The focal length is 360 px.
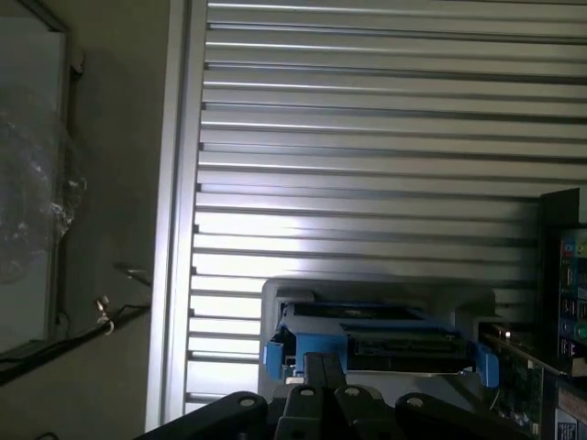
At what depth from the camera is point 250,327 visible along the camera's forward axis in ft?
1.11

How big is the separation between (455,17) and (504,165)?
0.15m

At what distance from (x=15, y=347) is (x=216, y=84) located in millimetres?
1142

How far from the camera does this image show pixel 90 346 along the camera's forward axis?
1173 mm

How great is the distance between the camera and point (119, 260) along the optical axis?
3.848ft

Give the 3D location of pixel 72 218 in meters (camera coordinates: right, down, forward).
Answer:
(-0.667, -0.017, 1.086)

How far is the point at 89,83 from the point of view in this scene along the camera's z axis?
3.982 feet

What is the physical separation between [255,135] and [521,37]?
276mm

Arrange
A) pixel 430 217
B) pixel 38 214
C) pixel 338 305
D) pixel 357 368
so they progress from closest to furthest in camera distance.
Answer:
pixel 357 368, pixel 338 305, pixel 430 217, pixel 38 214

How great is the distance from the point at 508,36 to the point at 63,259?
131.1 cm

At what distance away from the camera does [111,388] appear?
1164mm

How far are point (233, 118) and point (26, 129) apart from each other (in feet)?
3.29

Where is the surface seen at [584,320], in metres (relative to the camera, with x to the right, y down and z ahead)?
(0.235, 0.078, 0.288)

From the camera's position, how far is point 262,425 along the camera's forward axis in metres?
0.10

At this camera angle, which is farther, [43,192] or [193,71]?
[43,192]

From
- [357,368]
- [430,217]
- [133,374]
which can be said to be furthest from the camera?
[133,374]

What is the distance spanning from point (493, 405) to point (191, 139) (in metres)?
0.35

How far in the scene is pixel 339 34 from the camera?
35.3 centimetres

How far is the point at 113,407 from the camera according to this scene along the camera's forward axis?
1.16 meters

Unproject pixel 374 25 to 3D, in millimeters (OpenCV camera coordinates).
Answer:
(80, -196, 352)

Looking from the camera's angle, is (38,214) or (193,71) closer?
(193,71)

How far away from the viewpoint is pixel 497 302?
338 millimetres

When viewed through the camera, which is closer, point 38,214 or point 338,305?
point 338,305
